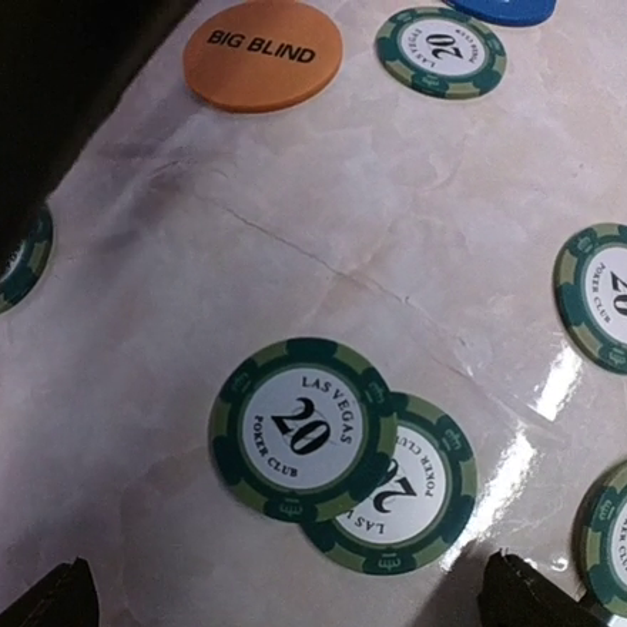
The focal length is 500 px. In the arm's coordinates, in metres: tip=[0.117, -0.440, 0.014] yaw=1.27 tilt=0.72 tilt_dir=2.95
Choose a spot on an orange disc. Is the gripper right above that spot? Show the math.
Orange disc: pixel (261, 56)
Spot straight below the gripper: (290, 583)
Offset right in the image ≈ -0.004 m
Offset up in the image ≈ 0.142 m
Image right, in the arm's axes = (cos(yaw), sin(yaw)) = (cos(1.27), sin(1.27)) = (0.296, 0.955)
Image up, in the arm's axes = (-sin(yaw), cos(yaw)) = (-0.955, 0.296)
Move = offset right × image right + offset up × image up = -0.004 × (0.296, 0.955) + 0.142 × (-0.955, 0.296) = (-0.137, 0.038) m
Target = tip + move = (0.117, -0.440) + (-0.137, 0.038) = (-0.020, -0.402) m
Distance to move = √((-0.137)² + 0.038²) = 0.142 m
Lined up (within 0.02 m)? 0.142 ≥ 0.02, so no
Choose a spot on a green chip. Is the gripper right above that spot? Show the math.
Green chip: pixel (302, 421)
Spot straight below the gripper: (290, 583)
Offset right in the image ≈ 0.003 m
Offset up in the image ≈ 0.037 m
Image right, in the arm's axes = (cos(yaw), sin(yaw)) = (cos(1.27), sin(1.27)) = (0.296, 0.955)
Image up, in the arm's axes = (-sin(yaw), cos(yaw)) = (-0.955, 0.296)
Move = offset right × image right + offset up × image up = 0.003 × (0.296, 0.955) + 0.037 × (-0.955, 0.296) = (-0.034, 0.014) m
Target = tip + move = (0.117, -0.440) + (-0.034, 0.014) = (0.083, -0.426) m
Distance to move = √((-0.034)² + 0.014²) = 0.037 m
Lined up (within 0.02 m)? 0.037 ≥ 0.02, so no
